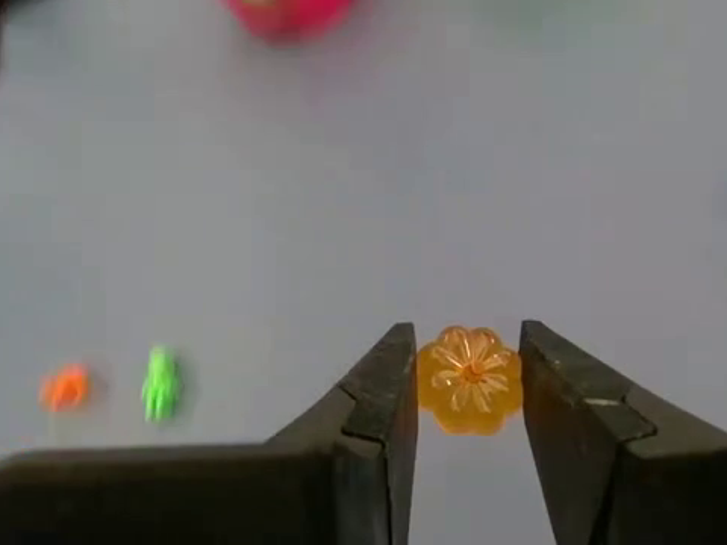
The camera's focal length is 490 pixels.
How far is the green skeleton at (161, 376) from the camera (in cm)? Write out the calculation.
Real size ≈ 3.9 cm
Edges: (161, 347), (161, 418)
Size in pixels = 418 - 347 = 71 px
Depth = focal length × real size / size in pixels = 490 × 3.9 / 71 = 26.9 cm
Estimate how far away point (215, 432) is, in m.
0.261
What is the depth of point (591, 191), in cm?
26.3
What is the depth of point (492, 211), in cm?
27.3
